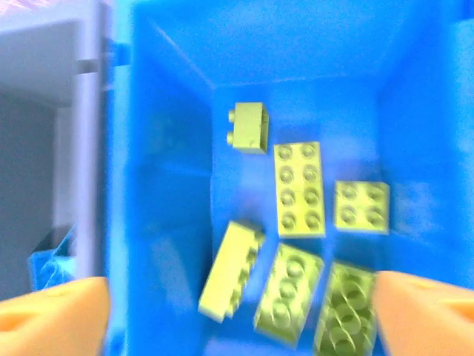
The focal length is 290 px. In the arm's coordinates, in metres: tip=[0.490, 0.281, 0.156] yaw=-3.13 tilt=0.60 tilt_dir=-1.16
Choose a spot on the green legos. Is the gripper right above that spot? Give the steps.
Green legos: at (300, 189)
Where the gripper would land: (284, 244)
Offset right in the picture ≈ 0.013 m
Offset up in the picture ≈ 0.038 m
Picture right, in the arm's axes = (cos(yaw), sin(yaw)) = (cos(-3.13), sin(-3.13)) = (-1.000, -0.012)
Picture up, in the arm's axes = (-sin(yaw), cos(yaw)) = (0.012, -1.000)
Move = offset right * picture right + offset up * picture up = 0.013 * (-1.000, -0.012) + 0.038 * (0.012, -1.000) = (-0.013, -0.038) m
Target = tip + move = (0.490, 0.281) + (-0.013, -0.038) = (0.477, 0.243) m
Length of the move = sqrt((-0.013)^2 + (-0.038)^2) = 0.040 m
Lined up (within 0.02 m)? 0.040 >= 0.02, so no
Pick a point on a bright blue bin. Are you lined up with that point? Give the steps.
Bright blue bin: at (169, 149)
Where the gripper would land: (284, 244)
Offset right in the picture ≈ -0.056 m
Offset up in the picture ≈ 0.061 m
Picture right, in the arm's axes = (cos(yaw), sin(yaw)) = (cos(-3.13), sin(-3.13)) = (-1.000, -0.012)
Picture up, in the arm's axes = (-sin(yaw), cos(yaw)) = (0.012, -1.000)
Move = offset right * picture right + offset up * picture up = -0.056 * (-1.000, -0.012) + 0.061 * (0.012, -1.000) = (0.057, -0.060) m
Target = tip + move = (0.490, 0.281) + (0.057, -0.060) = (0.547, 0.221) m
Length of the move = sqrt(0.057^2 + (-0.060)^2) = 0.083 m
Lined up (within 0.02 m)? 0.083 >= 0.02, so no
